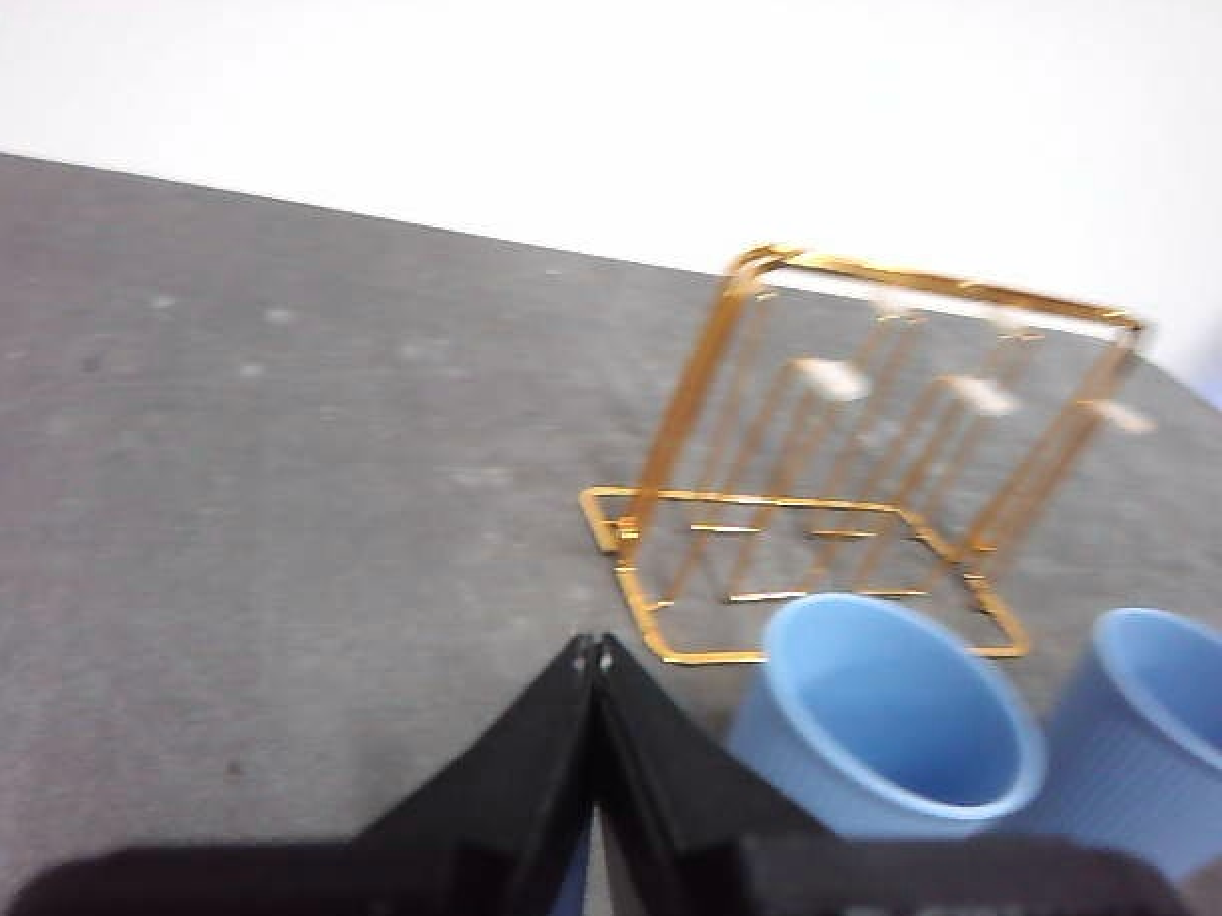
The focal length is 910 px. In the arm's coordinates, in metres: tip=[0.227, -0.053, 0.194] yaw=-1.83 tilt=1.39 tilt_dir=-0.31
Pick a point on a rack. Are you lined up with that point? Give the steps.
Rack: at (951, 288)
Where the gripper would land, going straight down: below the image
Offset right in the image ≈ 0.162 m
Offset up in the image ≈ 0.286 m
Image right, in the arm's axes = (cos(yaw), sin(yaw)) = (cos(-1.83), sin(-1.83)) = (-0.256, -0.967)
Image up, in the arm's axes = (-sin(yaw), cos(yaw)) = (0.967, -0.256)
Move = offset right · image right + offset up · image up = 0.162 · (-0.256, -0.967) + 0.286 · (0.967, -0.256) = (0.235, -0.230) m
Target = tip + move = (0.227, -0.053) + (0.235, -0.230) = (0.462, -0.283) m
Length of the move = √(0.235² + (-0.230)²) = 0.329 m
Lined up (within 0.02 m)? 0.329 ≥ 0.02, so no
